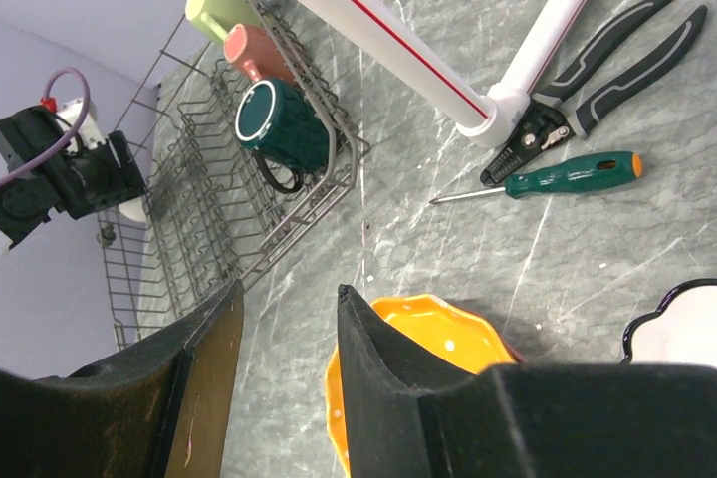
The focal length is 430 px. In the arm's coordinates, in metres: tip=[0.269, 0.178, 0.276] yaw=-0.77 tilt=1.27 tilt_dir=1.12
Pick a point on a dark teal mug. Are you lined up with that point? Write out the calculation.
Dark teal mug: pixel (280, 129)
Going straight down, the gripper lands at: (545, 325)
Error right in the picture ≈ -0.197 m
Error up in the picture ≈ 0.203 m
Picture right, in the arm's axes = (cos(yaw), sin(yaw)) = (cos(-0.77), sin(-0.77)) = (0.718, -0.696)
Picture up, in the arm's axes = (-sin(yaw), cos(yaw)) = (0.696, 0.718)
Move = error right × picture right + error up × picture up = -0.197 × (0.718, -0.696) + 0.203 × (0.696, 0.718) = (0.000, 0.283) m
New position = tip + move = (0.269, 0.178) + (0.000, 0.283) = (0.269, 0.461) m
Distance to move = √(0.000² + 0.283²) = 0.283 m
Lined up (within 0.02 m)? 0.283 ≥ 0.02, so no
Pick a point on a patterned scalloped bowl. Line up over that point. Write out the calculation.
Patterned scalloped bowl: pixel (453, 333)
Going straight down, the gripper lands at: (545, 325)
Error right in the picture ≈ -0.057 m
Error up in the picture ≈ -0.005 m
Picture right, in the arm's axes = (cos(yaw), sin(yaw)) = (cos(-0.77), sin(-0.77)) = (0.718, -0.696)
Picture up, in the arm's axes = (-sin(yaw), cos(yaw)) = (0.696, 0.718)
Move = error right × picture right + error up × picture up = -0.057 × (0.718, -0.696) + (-0.005) × (0.696, 0.718) = (-0.044, 0.036) m
New position = tip + move = (0.269, 0.178) + (-0.044, 0.036) = (0.225, 0.214) m
Distance to move = √((-0.044)² + 0.036²) = 0.057 m
Lined up before the move (within 0.02 m)? 0.057 ≥ 0.02, so no
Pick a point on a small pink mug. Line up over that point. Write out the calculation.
Small pink mug: pixel (251, 52)
Going straight down, the gripper lands at: (545, 325)
Error right in the picture ≈ -0.245 m
Error up in the picture ≈ 0.322 m
Picture right, in the arm's axes = (cos(yaw), sin(yaw)) = (cos(-0.77), sin(-0.77)) = (0.718, -0.696)
Picture up, in the arm's axes = (-sin(yaw), cos(yaw)) = (0.696, 0.718)
Move = error right × picture right + error up × picture up = -0.245 × (0.718, -0.696) + 0.322 × (0.696, 0.718) = (0.048, 0.402) m
New position = tip + move = (0.269, 0.178) + (0.048, 0.402) = (0.317, 0.580) m
Distance to move = √(0.048² + 0.402²) = 0.405 m
Lined up before the move (within 0.02 m)? 0.405 ≥ 0.02, so no
